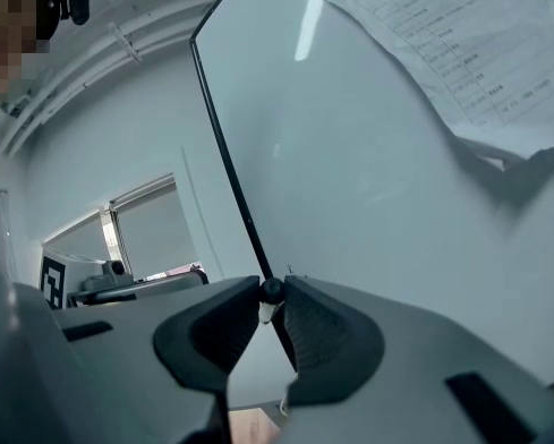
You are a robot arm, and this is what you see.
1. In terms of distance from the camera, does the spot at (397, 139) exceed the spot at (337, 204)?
Nope.
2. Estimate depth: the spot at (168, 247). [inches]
46.0
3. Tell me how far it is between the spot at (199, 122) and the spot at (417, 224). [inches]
51.4
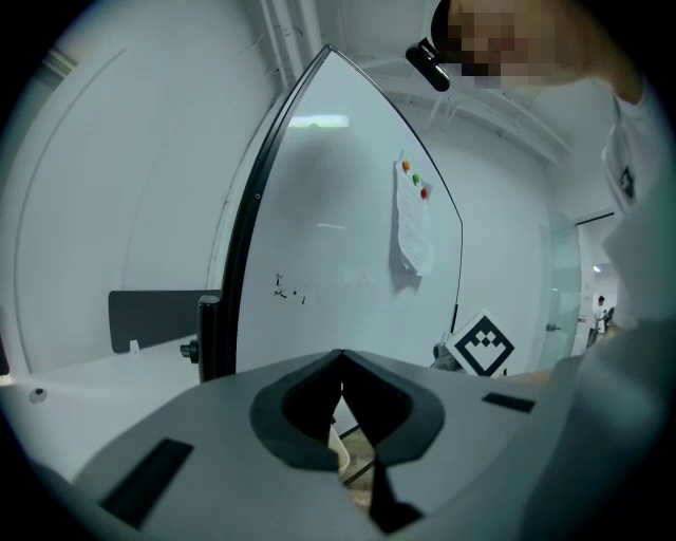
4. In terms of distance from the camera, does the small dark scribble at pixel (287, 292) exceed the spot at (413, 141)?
Nope.
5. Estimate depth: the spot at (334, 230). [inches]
8.8
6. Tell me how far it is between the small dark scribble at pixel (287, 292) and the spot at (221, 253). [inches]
38.2
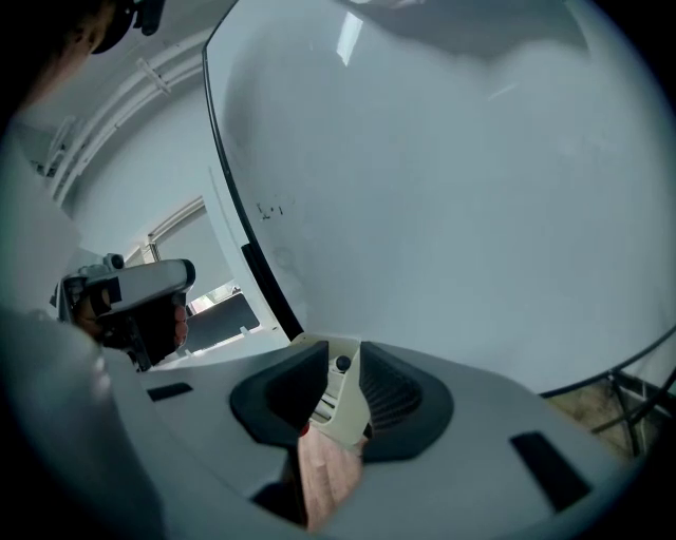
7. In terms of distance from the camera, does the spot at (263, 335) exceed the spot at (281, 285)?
Yep.
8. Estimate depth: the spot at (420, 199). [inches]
4.1
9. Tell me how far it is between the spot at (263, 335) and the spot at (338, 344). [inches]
34.8
